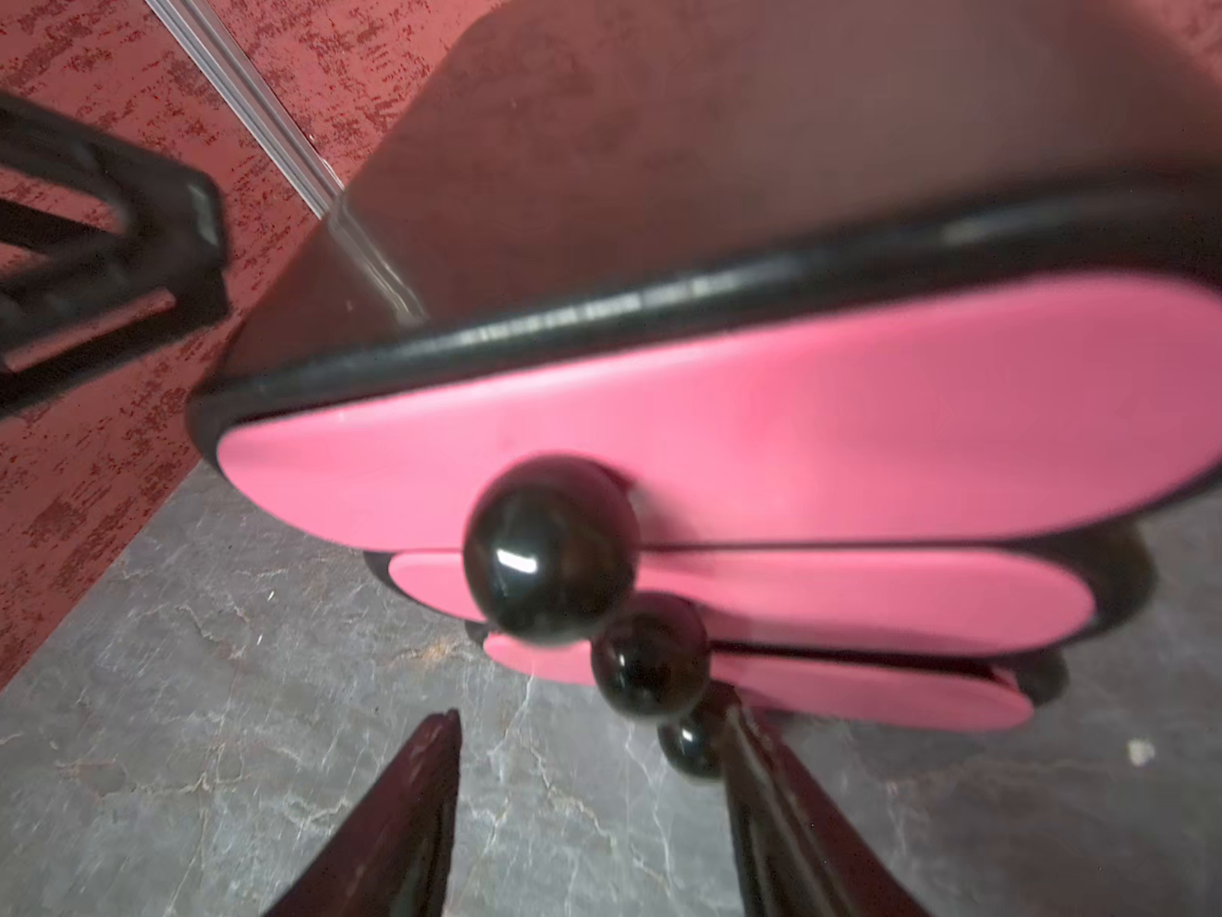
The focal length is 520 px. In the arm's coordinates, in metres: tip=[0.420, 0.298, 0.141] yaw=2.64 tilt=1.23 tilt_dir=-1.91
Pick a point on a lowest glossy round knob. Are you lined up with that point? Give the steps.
Lowest glossy round knob: pixel (691, 746)
Where the gripper would land, going straight down: (730, 837)
Offset right in the picture ≈ 0.001 m
Offset up in the picture ≈ 0.017 m
Picture right, in the arm's axes = (cos(yaw), sin(yaw)) = (cos(2.64), sin(2.64)) = (-0.877, 0.481)
Picture up, in the arm's axes = (-sin(yaw), cos(yaw)) = (-0.481, -0.877)
Move = offset right × picture right + offset up × picture up = 0.001 × (-0.877, 0.481) + 0.017 × (-0.481, -0.877) = (-0.009, -0.014) m
New position = tip + move = (0.420, 0.298) + (-0.009, -0.014) = (0.411, 0.284) m
Distance to move = √((-0.009)² + (-0.014)²) = 0.017 m
Lined up (within 0.02 m)? 0.017 < 0.02, so yes
